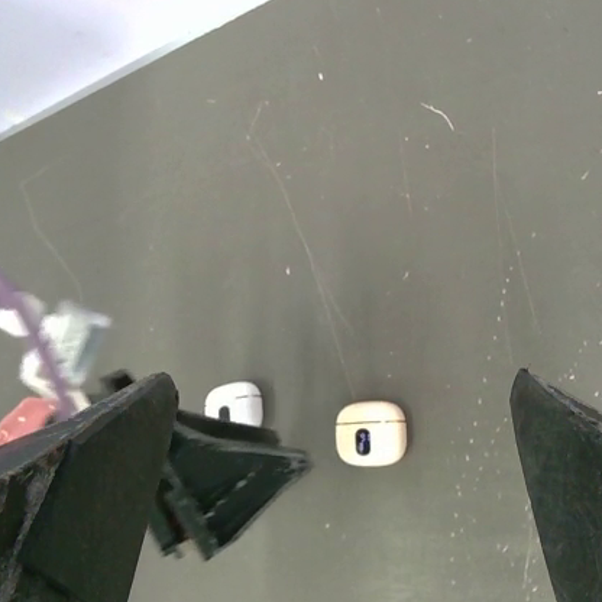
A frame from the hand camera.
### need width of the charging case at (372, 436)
5 cm.

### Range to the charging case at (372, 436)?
40 cm.

